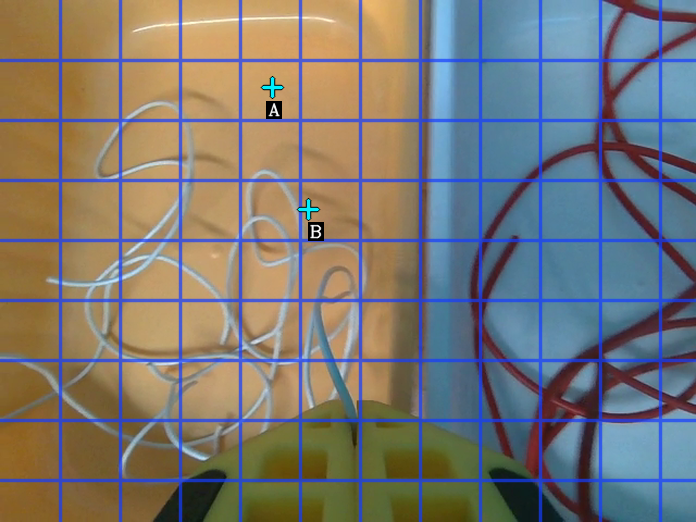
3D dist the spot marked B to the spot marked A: 6 cm
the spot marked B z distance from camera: 18 cm
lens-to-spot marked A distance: 19 cm
